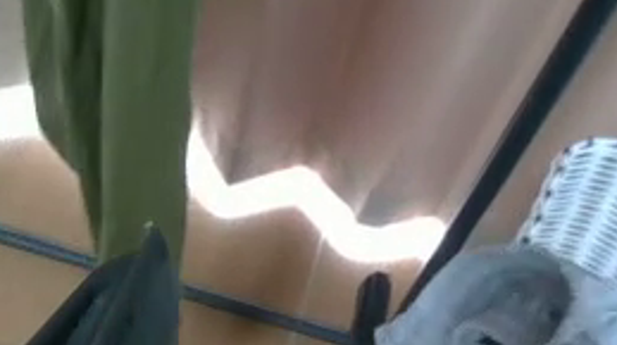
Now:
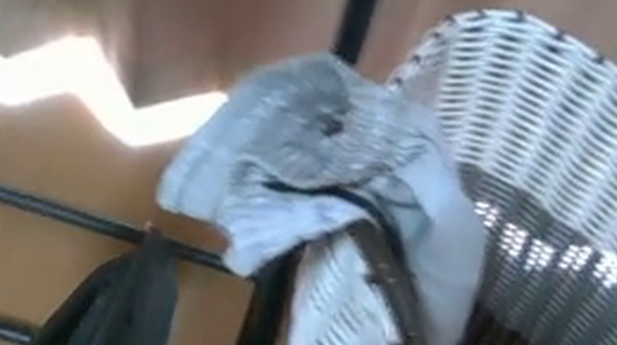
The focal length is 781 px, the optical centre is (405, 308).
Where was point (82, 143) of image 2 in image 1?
[187, 222]
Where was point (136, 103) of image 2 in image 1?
[230, 180]
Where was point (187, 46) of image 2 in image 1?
[280, 130]
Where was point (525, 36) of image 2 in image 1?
out of view
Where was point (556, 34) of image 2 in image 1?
out of view
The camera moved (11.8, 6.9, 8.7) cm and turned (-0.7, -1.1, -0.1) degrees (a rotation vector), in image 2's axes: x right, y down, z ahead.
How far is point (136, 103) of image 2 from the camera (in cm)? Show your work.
In image 1: (230, 180)
Lens distortion: small
With the camera's turn undone = (230, 180) rotated by (0.7, 1.1, 0.1) degrees = (246, 170)
Disparity in x = 246 - 136 = 110 px
Pixels from centre = 246 - 405 = -159 px
Depth = (focal length * move right - pixels from centre * move ahead) / disparity = (781 * 11.8 - (-159) * 8.7) / 110 = (9215.8 - (-1383.3)) / 110 = 10599.1 / 110 = 96.4 cm
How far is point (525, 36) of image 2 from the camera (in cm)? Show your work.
In image 1: out of view, so can't triangulate
Estimated depth ≈ 59.6 cm
